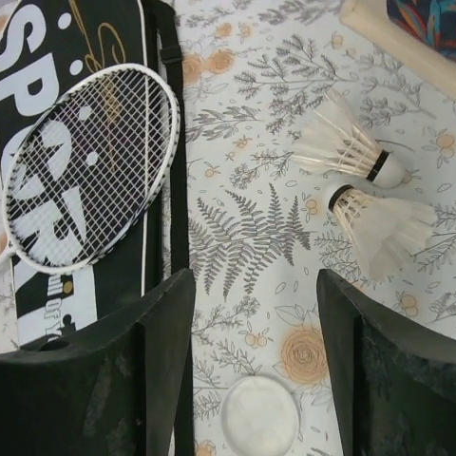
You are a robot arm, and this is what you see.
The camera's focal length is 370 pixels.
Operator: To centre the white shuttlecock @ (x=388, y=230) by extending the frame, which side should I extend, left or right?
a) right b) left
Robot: a) right
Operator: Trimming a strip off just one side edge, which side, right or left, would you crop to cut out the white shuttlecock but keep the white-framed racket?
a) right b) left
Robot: a) right
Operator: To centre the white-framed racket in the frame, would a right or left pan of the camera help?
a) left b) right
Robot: a) left
